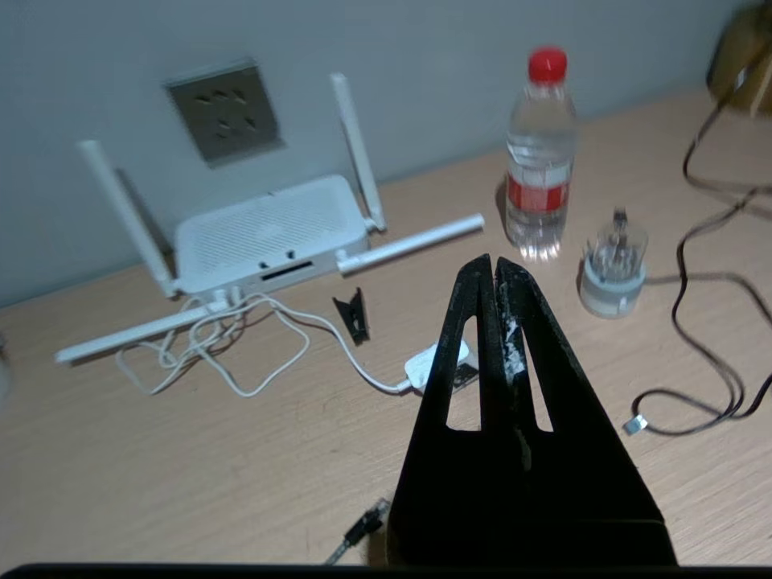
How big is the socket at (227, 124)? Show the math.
Actual size ≈ 9.3 cm
Opposite edges: (210, 69), (238, 157)
Size in pixels = √((238 − 210)² + (157 − 69)²) = 92 px
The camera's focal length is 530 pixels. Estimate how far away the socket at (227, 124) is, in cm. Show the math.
Depth = focal length × actual size / size in pixels = 530 × 9.3 / 92 = 53.6 cm
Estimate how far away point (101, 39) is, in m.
0.46
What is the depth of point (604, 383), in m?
0.47
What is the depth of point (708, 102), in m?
0.72
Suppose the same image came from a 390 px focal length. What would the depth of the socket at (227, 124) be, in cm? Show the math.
Depth = focal length × actual size / size in pixels = 390 × 9.3 / 92 = 39.4 cm
